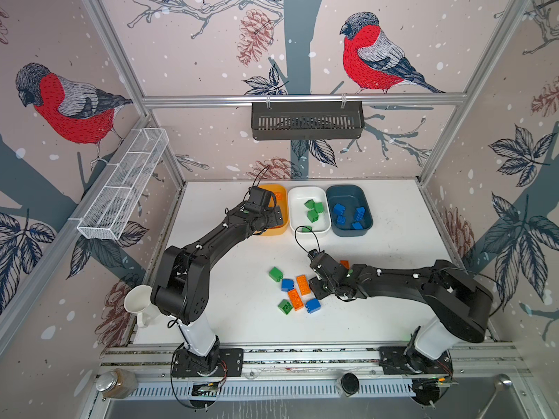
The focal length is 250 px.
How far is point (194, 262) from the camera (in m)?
0.476
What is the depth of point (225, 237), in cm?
57.0
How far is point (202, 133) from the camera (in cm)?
108.3
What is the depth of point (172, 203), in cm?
120.9
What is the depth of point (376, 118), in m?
1.040
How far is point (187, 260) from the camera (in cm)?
50.6
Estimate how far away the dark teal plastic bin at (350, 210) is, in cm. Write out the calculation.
Endpoints: (329, 213), (370, 206)
Actual size ≈ 17.0 cm
Size in the image = √((370 − 329)² + (213 − 206)²) = 42 px
Distance from the camera = focal length × actual size / size in the image = 250 × 17.0 / 42 = 101.2 cm
